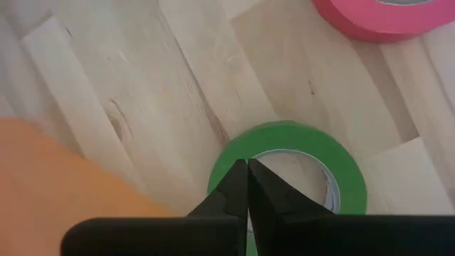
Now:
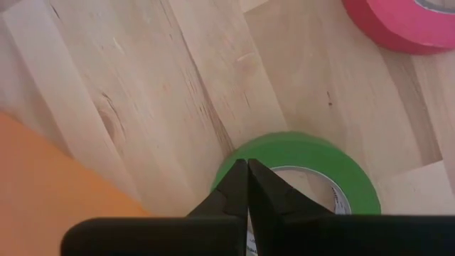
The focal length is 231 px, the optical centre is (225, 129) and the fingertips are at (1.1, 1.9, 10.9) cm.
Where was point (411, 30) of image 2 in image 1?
[371, 22]
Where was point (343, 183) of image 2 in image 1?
[332, 166]
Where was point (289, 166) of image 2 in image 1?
[281, 149]
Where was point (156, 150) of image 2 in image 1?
[160, 147]
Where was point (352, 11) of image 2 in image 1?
[322, 11]
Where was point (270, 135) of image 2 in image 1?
[262, 125]
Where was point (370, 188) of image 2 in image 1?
[356, 170]
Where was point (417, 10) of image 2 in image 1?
[374, 4]
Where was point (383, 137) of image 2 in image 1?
[363, 120]
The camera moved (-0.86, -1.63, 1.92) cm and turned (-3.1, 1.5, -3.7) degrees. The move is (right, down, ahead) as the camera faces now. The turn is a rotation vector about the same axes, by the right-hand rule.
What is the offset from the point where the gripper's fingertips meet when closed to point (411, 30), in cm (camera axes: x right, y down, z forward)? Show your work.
In image 1: (371, 22)
Lens distortion: small
Corrected for the turn = (371, 22) rotated by (3.1, -1.5, 3.7) degrees = (373, 18)
Shift in x = 373 − 411 = -38 px
Pixels from centre = 373 − 225 = 148 px
Depth = (focal length × move right − pixels from centre × move ahead) / shift = (231 × (-0.86) − 148 × 1.92) / (-38) = (-198.66 − 284.16) / (-38) = -482.82 / (-38) = 12.7 cm
Right of the camera ≈ 10.4 cm
Down from the camera ≈ -5.5 cm
Offset = (right, down, depth) − fingertips = (10.4, -5.5, 12.7) − (1.1, 1.9, 10.9) = (9.3, -7.4, 1.8) cm
If I closed now, would that point be between the fingertips? no
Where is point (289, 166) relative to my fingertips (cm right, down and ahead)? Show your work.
In image 1: (281, 149)
Lens distortion: small
Corrected for the turn = (281, 149) rotated by (3.1, -1.5, 3.7) degrees = (273, 140)
Shift in y = 140 − 166 = -26 px
Pixels from centre = 140 − 129 = 11 px
Depth = (focal length × move down − pixels from centre × move ahead) / shift = (231 × (-1.63) − 11 × 1.92) / (-26) = (-376.53 − 21.12) / (-26) = -397.65 / (-26) = 15.3 cm
Right of the camera = (x − centre x) × depth / focal length = (289 − 225) × 15.3 / 231 = 4.2 cm
Down from the camera = (y − centre y) × depth / focal length = (166 − 129) × 15.3 / 231 = 2.5 cm
Offset = (right, down, depth) − fingertips = (4.2, 2.5, 15.3) − (1.1, 1.9, 10.9) = (3.1, 0.6, 4.4) cm
If I closed now, would that point be between the fingertips? no
